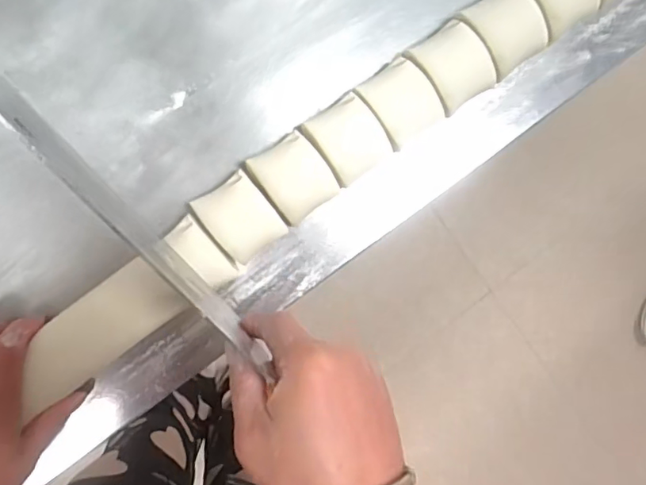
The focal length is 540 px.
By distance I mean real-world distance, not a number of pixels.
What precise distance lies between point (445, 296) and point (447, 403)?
246 mm

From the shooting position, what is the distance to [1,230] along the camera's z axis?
1.246 ft

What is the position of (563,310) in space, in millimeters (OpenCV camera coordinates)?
(537, 153, 1222)

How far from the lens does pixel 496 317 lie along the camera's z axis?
121.5cm

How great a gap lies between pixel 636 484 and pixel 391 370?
660mm

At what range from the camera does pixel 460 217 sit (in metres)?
1.173

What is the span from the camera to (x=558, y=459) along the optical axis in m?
1.278

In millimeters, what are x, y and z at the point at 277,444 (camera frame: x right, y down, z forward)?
(-20, 91, 243)

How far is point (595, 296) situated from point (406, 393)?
1.548 feet

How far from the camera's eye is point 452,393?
122.3 cm

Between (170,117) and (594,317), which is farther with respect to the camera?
(594,317)

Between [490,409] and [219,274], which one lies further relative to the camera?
[490,409]

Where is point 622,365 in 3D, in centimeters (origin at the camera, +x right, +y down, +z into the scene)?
(68.6, 28.2, 125.4)

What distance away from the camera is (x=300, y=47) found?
395mm

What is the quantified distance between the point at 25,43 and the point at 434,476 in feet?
3.851

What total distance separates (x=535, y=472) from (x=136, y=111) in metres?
1.269

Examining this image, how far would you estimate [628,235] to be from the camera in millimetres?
1213

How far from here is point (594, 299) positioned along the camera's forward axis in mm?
1220

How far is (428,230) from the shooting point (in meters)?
1.175

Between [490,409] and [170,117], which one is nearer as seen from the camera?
[170,117]

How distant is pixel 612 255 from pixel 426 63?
3.324 feet
